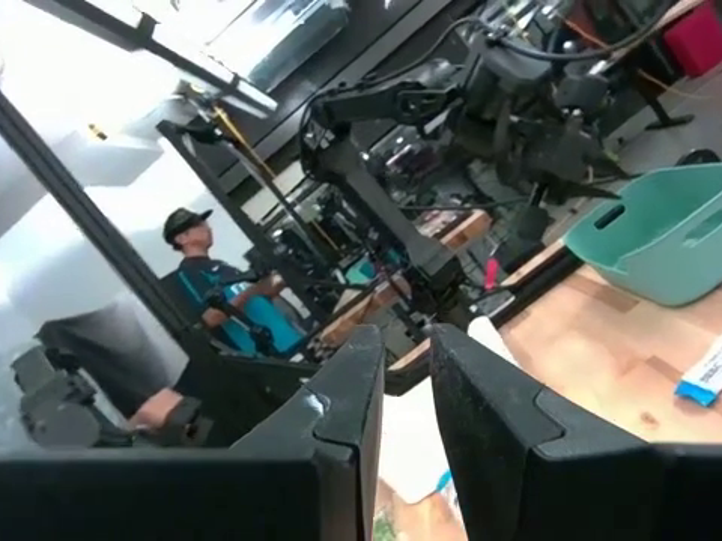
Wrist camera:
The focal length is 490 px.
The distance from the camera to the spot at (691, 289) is 45 cm.
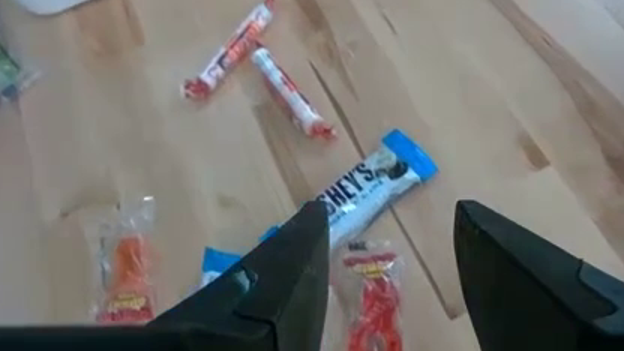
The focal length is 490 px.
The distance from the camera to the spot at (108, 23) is 33 cm.
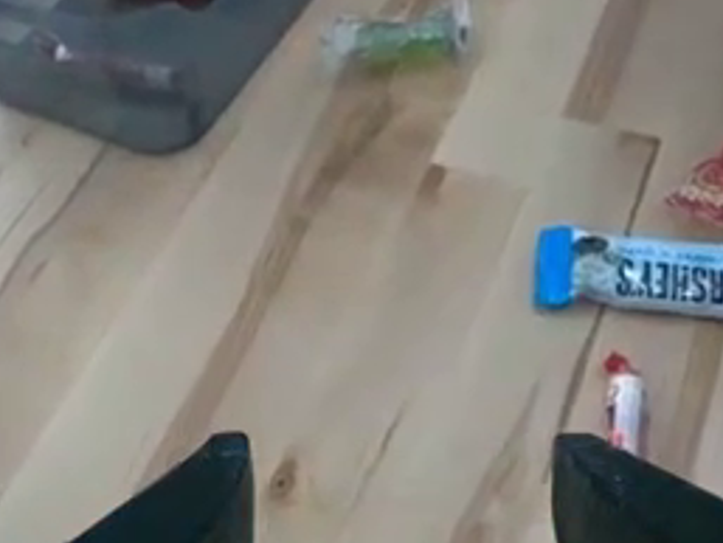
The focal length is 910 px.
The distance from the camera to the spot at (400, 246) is 37 cm.
